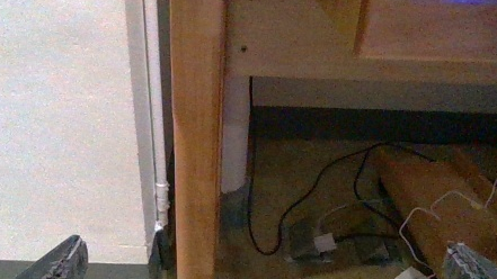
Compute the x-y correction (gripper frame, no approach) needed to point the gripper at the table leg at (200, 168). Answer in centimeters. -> 3.0 centimeters left; 13.1 centimeters down
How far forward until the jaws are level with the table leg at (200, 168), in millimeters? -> 258 millimeters
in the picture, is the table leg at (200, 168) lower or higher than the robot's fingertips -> higher
